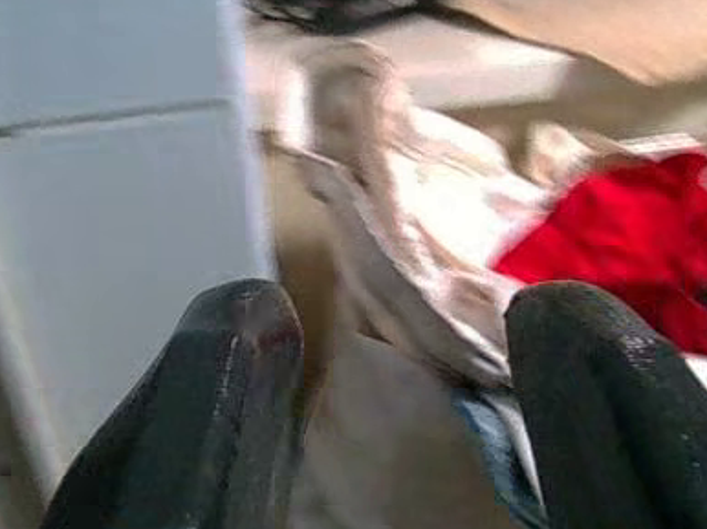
Is point column 193, row 72 nearer to the point the photo was taken from than point column 458, row 237? True or false? -> true
Is point column 88, row 130 nearer to the point the photo was taken from than point column 643, row 372? True or false? -> false
Is point column 521, row 130 nearer to the point the photo was taken from than point column 171, row 227? True or false? -> false
Compute the norm of the vector from point column 171, row 227 to point column 169, row 140. No need to be exact. Reply in plain English. -> Approximately 4 cm.
Judging from the image, how far is point column 521, row 130 from point column 88, row 130? No need to be exact. Reply in plain English. -> Close to 37 cm.
camera to point column 169, row 140 distance pls
No need to be exact. Reply in plain English. -> 31 cm from the camera.
How far is point column 458, row 237 from point column 193, row 72? No need to be exact. Reply in plain English. -> The distance is about 17 cm.
